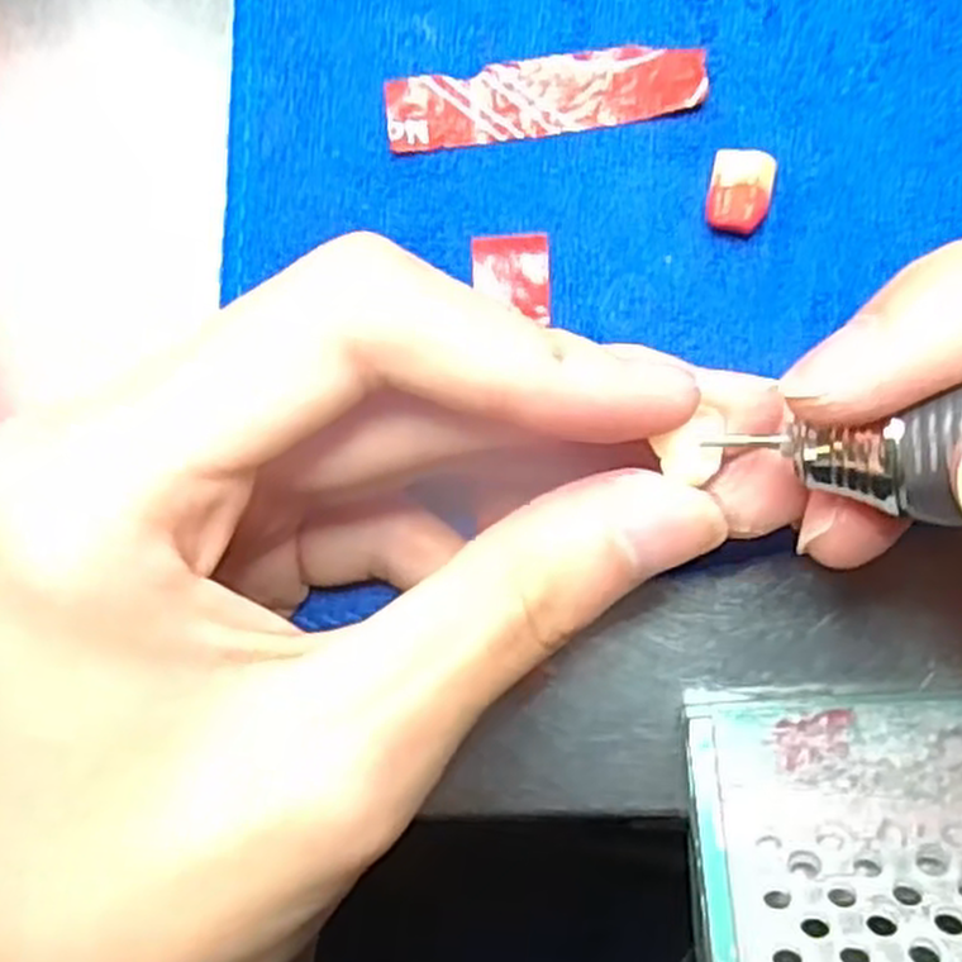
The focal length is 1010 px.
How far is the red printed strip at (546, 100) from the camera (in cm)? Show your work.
Opposite edges: (386, 121), (707, 72)
Physical size ~ 6.0 cm
Size in the image = sqrt((707 - 386)**2 + (121 - 72)**2) = 325 px
Distance = focal length * physical size / size in the image = 1010 * 6.0 / 325 = 18.6 cm
